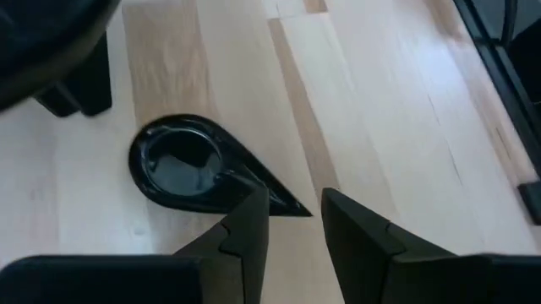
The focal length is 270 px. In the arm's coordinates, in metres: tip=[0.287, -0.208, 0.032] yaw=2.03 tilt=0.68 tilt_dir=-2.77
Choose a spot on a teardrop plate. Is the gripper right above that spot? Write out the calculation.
Teardrop plate: at (190, 167)
Going straight down, the gripper lands at: (291, 209)
Error right in the image: about -0.052 m
Error up in the image: about 0.022 m
Image right, in the arm's axes = (cos(yaw), sin(yaw)) = (cos(2.03), sin(2.03)) = (-0.443, 0.896)
Image up, in the arm's axes = (-sin(yaw), cos(yaw)) = (-0.896, -0.443)
Move = error right * image right + error up * image up = -0.052 * (-0.443, 0.896) + 0.022 * (-0.896, -0.443) = (0.003, -0.056) m
Target = tip + move = (0.287, -0.208) + (0.003, -0.056) = (0.290, -0.264) m
Length of the move = sqrt(0.003^2 + (-0.056)^2) = 0.056 m
Lined up (within 0.02 m)? 0.056 >= 0.02, so no
